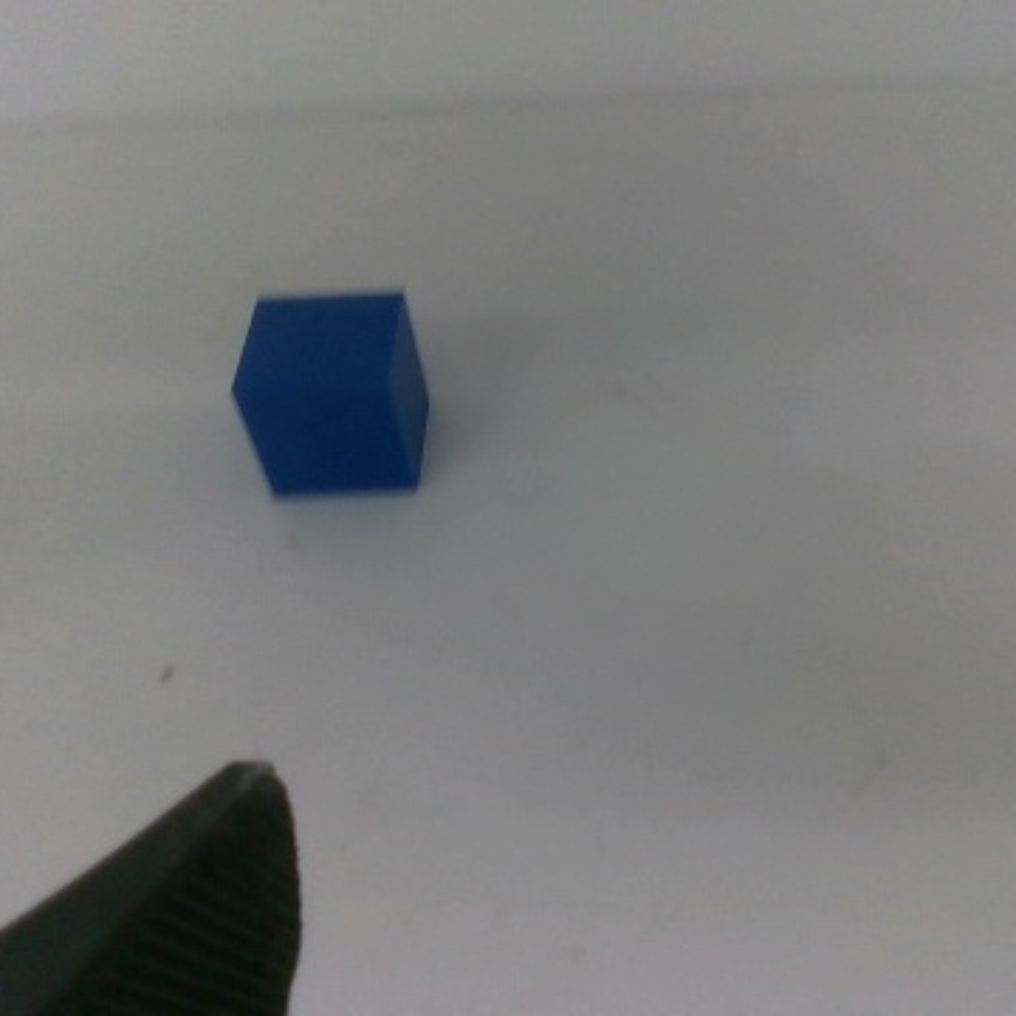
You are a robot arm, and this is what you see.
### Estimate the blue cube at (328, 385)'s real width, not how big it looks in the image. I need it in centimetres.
6.1 cm

